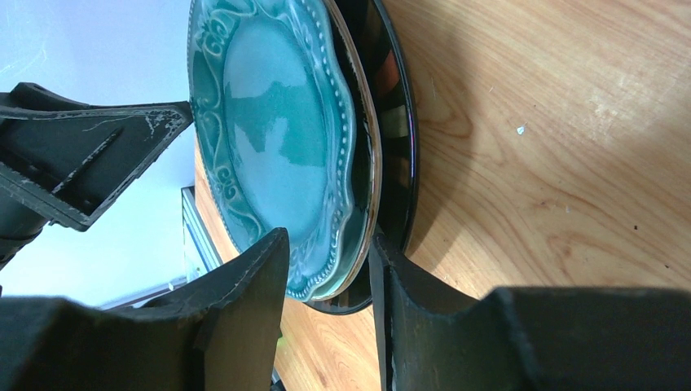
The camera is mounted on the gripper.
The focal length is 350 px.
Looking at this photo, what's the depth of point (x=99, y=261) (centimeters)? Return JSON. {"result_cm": 62.0}
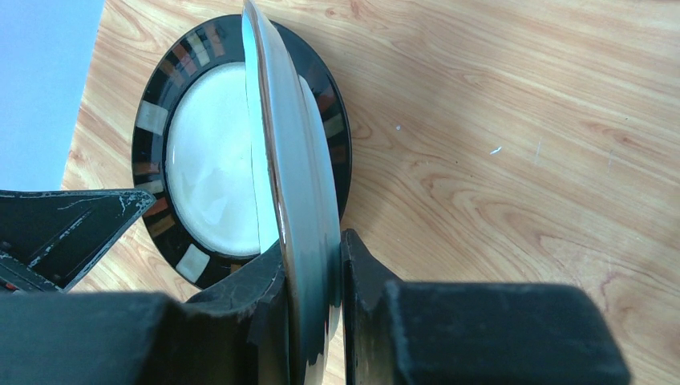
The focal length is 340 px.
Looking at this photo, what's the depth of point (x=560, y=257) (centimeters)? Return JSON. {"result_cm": 20.0}
